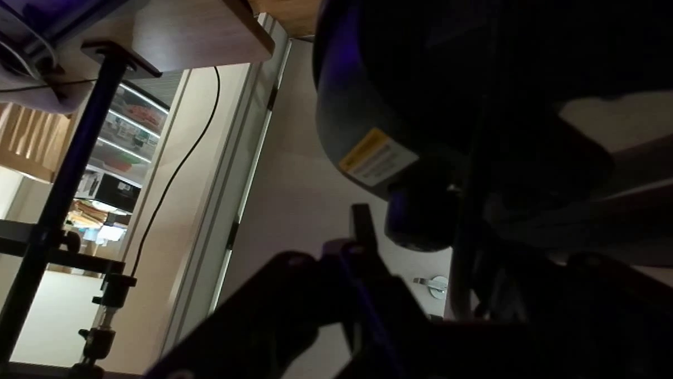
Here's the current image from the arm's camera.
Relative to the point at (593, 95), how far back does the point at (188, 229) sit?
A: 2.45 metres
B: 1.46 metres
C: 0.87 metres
B: 1.46 metres
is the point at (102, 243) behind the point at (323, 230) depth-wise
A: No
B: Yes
B: Yes
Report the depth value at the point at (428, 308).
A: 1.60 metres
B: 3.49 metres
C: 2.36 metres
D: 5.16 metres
A: 1.60 metres
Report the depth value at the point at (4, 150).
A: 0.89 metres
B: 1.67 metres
B: 1.67 metres
